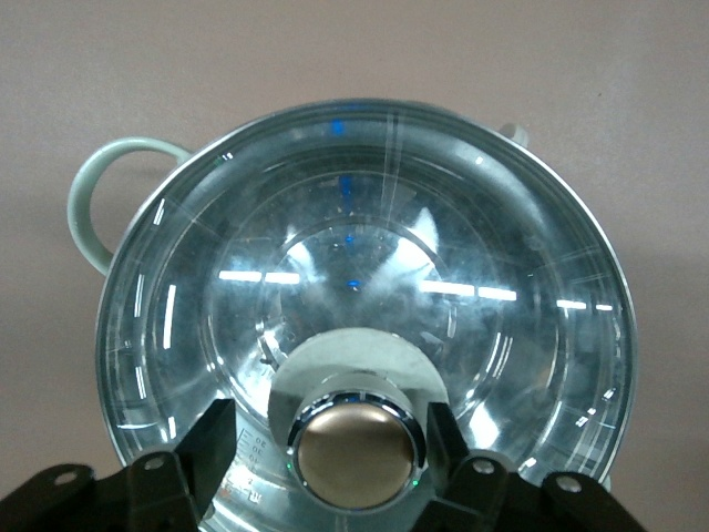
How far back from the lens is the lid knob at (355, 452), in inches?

5.5

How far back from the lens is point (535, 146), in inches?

12.1

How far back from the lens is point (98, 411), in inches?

13.4

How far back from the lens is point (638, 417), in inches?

13.5

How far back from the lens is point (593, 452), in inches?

7.9

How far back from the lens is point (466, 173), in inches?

7.6

